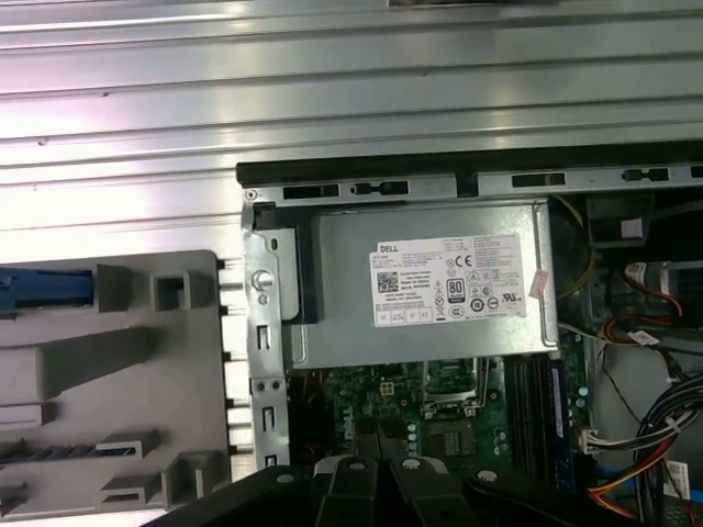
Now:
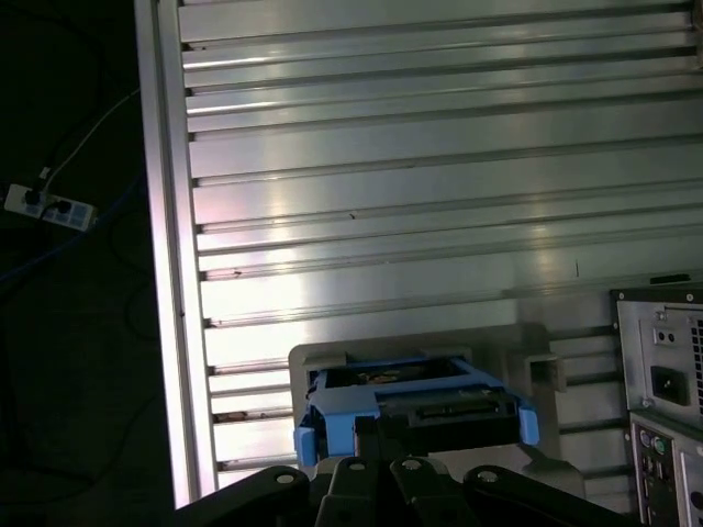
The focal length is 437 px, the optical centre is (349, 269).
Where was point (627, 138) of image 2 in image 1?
[312, 72]
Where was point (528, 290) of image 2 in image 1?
[202, 218]
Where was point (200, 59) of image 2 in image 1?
out of view
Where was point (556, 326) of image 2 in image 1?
[228, 255]
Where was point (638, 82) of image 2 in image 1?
[326, 18]
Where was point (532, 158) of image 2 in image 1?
[213, 90]
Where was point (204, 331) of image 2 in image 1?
out of view
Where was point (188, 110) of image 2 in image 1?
out of view
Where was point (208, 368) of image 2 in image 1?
out of view
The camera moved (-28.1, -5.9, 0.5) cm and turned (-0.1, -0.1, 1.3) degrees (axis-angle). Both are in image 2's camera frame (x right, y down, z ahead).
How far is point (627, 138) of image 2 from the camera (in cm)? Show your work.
Match in image 1: (312, 72)
Lens distortion: small
With the camera's turn undone = (312, 72) rotated by (0.1, 0.1, -1.3) degrees = (308, 72)
Shift in x = 308 - 627 = -319 px
Pixels from centre = 308 - 349 = -41 px
Depth = (focal length * move right - pixels from centre * move ahead) / shift = (437 * (-28.1) - (-41) * 0.5) / (-319) = (-12279.7 - (-20.5)) / (-319) = -12259.2 / (-319) = 38.4 cm
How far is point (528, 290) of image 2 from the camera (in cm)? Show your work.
Match in image 1: (202, 218)
Lens distortion: small
With the camera's turn undone = (202, 218) rotated by (0.1, 0.1, -1.3) degrees = (202, 221)
Shift in x = 202 - 528 = -326 px
Pixels from centre = 202 - 349 = -147 px
Depth = (focal length * move right - pixels from centre * move ahead) / shift = (437 * (-28.1) - (-147) * 0.5) / (-326) = (-12279.7 - (-73.5)) / (-326) = -12206.2 / (-326) = 37.4 cm
